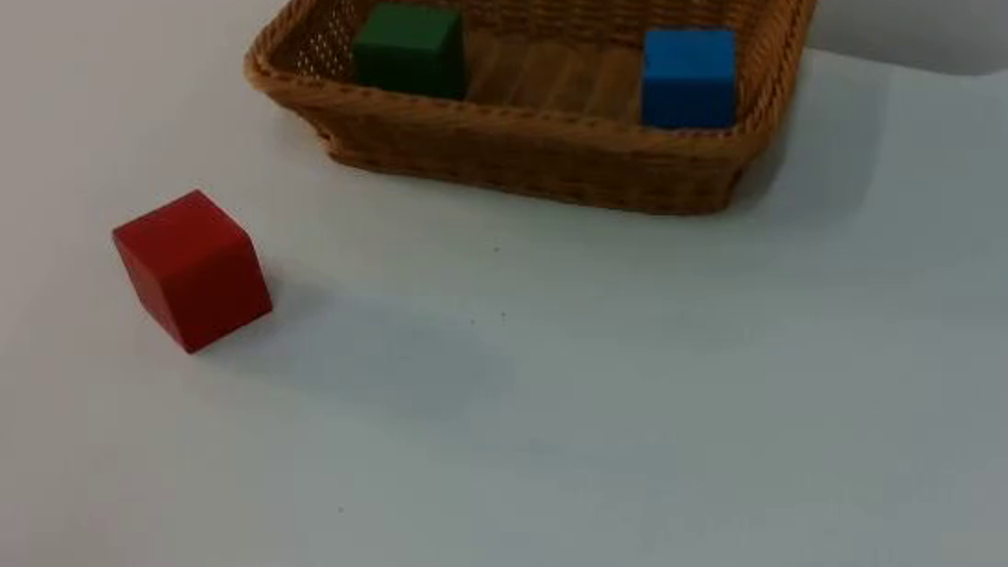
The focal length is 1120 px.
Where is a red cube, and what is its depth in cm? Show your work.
Pixel: (192, 271)
Edge pixels: (163, 206), (227, 333)
Apparent span = √((227 - 163)² + (333 - 206)²) = 142 px
Actual span ≈ 6.7 cm
Distance from the camera = focal length · actual span / apparent span = 1120 · 6.7 / 142 = 52.8 cm
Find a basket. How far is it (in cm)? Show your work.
Pixel: (536, 157)
Edge pixels: (265, 93), (791, 93)
Apparent span = 791 - 265 = 526 px
Actual span ≈ 27.5 cm
Distance from the camera = focal length · actual span / apparent span = 1120 · 27.5 / 526 = 58.6 cm
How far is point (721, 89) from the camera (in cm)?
59.3
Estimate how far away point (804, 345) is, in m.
0.551
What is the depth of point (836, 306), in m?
0.569
